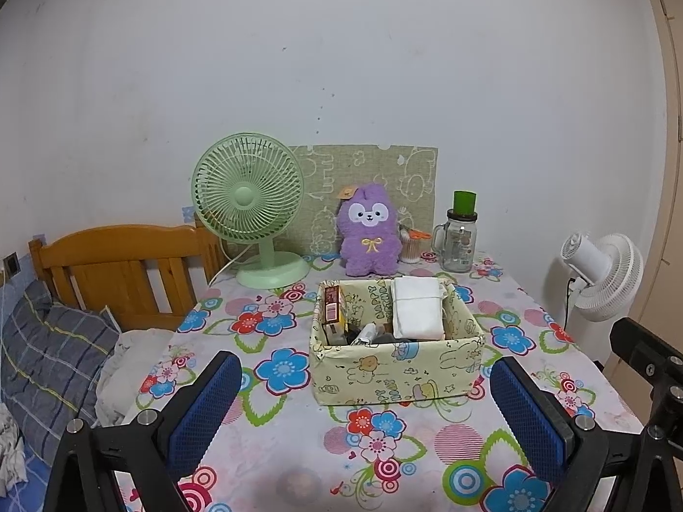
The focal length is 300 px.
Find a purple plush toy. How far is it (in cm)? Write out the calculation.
Location: (367, 225)
Edge pixels: (341, 233), (397, 227)
Apparent size = √((397 − 341)² + (233 − 227)²) = 56 px
True size ≈ 13.1 cm
Distance = focal length × true size ÷ apparent size = 300 × 13.1 ÷ 56 = 70.2 cm
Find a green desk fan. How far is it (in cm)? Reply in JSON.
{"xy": [248, 181], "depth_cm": 48.1}
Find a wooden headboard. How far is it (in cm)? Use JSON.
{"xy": [123, 289], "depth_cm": 73.8}
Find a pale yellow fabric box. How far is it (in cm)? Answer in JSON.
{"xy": [386, 373], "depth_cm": 31.5}
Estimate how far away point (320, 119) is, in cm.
65.1
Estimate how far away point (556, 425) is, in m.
0.063
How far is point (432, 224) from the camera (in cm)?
78.9
